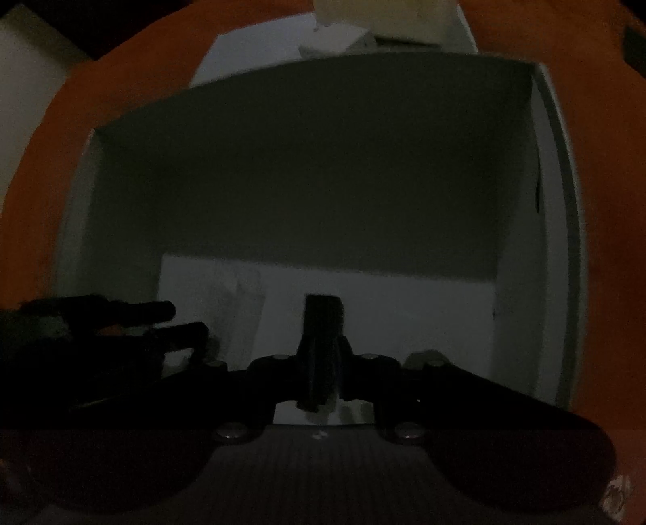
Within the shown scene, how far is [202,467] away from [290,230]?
0.23 metres

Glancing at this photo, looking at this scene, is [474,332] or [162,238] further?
[162,238]

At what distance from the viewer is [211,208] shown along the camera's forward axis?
287 millimetres

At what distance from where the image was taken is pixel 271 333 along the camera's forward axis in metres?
0.25

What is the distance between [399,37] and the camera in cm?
21.9

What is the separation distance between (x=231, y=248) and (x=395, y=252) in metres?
0.15

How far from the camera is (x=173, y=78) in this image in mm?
391

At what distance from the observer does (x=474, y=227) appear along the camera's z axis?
21.4 cm

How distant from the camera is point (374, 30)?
22.1 centimetres

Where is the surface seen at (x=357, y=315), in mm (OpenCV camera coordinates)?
(24, 33, 232)

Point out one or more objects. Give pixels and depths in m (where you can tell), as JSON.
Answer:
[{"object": "clear tubes", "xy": [242, 306]}, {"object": "pale sheet", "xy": [226, 60], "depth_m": 0.304}, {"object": "small white block", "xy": [334, 44], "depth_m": 0.218}]

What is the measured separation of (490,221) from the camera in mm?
209

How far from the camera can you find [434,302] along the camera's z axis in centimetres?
21.7

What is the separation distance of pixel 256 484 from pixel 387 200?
22.7cm

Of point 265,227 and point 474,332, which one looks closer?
point 474,332

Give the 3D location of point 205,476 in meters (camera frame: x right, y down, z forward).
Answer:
(-0.021, 0.036, 0.041)

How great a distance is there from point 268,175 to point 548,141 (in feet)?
0.77
